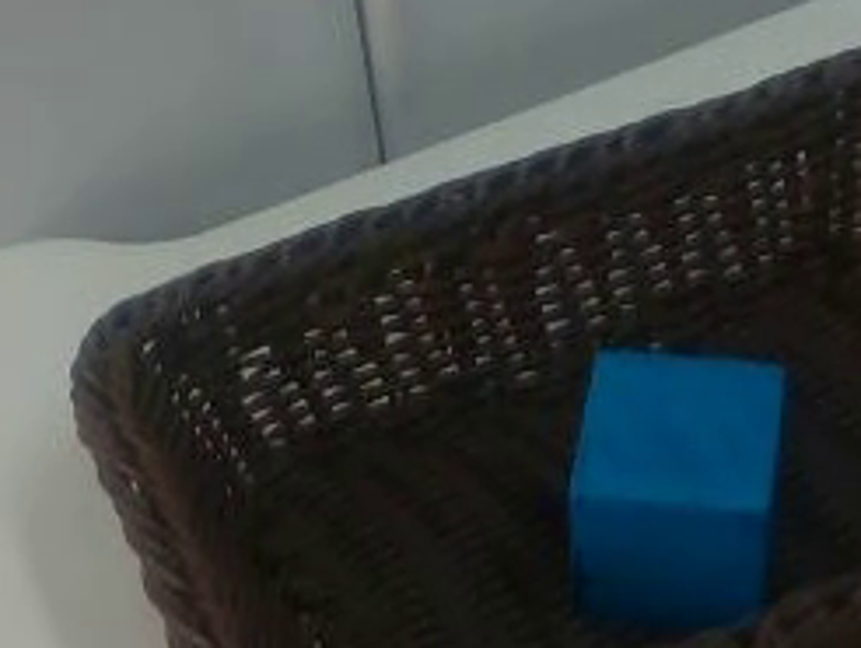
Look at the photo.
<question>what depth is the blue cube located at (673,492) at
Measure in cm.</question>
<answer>~51.9 centimeters</answer>
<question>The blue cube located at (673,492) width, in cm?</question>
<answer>~4.8 centimeters</answer>
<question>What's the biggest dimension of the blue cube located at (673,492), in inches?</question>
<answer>~2.7 inches</answer>
